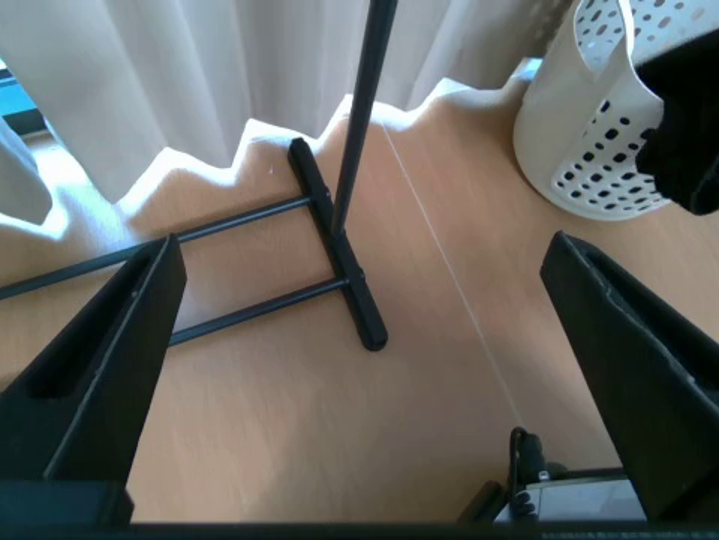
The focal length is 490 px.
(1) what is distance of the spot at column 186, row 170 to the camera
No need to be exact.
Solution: Looking through the camera, the spot at column 186, row 170 is about 34 in away.
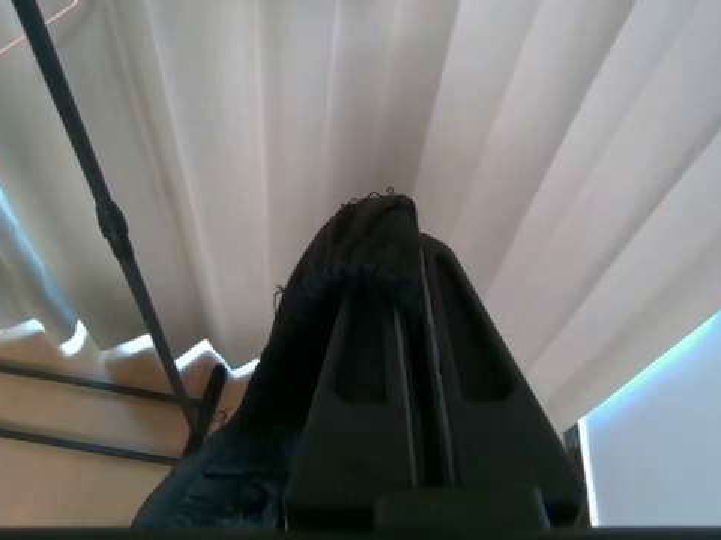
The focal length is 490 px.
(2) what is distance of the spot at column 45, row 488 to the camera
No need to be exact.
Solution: Looking through the camera, the spot at column 45, row 488 is about 46 in away.
